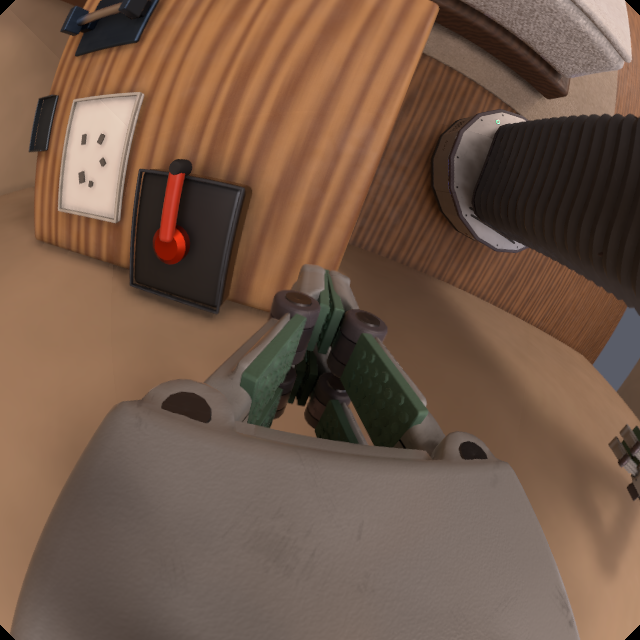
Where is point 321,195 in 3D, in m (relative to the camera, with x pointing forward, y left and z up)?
(0.334, -0.002, 0.169)

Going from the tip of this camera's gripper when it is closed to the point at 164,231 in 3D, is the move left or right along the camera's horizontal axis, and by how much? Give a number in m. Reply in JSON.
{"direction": "left", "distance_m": 0.183}

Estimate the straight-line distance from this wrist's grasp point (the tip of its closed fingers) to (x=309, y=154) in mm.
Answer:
284

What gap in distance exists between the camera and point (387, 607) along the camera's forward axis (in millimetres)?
16

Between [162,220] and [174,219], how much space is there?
0.016 metres

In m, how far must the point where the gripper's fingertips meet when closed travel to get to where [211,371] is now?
0.204

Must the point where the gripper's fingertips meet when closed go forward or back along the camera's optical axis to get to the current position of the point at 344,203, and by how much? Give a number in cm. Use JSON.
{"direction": "forward", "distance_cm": 21.0}

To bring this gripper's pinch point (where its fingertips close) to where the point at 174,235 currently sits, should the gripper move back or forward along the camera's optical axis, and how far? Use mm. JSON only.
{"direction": "forward", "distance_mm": 154}

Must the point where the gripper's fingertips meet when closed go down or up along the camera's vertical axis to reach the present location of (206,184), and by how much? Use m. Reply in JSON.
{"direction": "up", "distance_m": 0.172}

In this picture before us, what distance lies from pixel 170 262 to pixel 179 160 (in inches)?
5.15

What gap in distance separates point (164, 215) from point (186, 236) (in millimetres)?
43

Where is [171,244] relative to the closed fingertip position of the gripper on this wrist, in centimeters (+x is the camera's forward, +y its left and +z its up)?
(15.8, 18.0, 9.7)

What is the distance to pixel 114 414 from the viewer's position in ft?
0.092

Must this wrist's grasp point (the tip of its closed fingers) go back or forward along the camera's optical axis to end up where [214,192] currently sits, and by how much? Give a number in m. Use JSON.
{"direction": "forward", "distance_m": 0.157}

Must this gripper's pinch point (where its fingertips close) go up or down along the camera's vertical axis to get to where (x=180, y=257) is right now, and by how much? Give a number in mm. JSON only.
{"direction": "up", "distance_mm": 82}

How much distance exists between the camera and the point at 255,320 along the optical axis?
402mm

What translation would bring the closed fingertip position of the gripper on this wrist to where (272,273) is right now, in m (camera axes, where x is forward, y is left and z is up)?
(0.263, 0.067, 0.073)

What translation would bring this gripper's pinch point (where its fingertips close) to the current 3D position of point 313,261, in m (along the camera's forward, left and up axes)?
(0.253, 0.005, 0.088)

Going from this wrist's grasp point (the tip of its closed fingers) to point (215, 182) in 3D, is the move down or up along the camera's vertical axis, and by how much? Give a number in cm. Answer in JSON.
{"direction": "up", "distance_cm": 16.8}

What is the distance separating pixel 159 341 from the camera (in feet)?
0.949
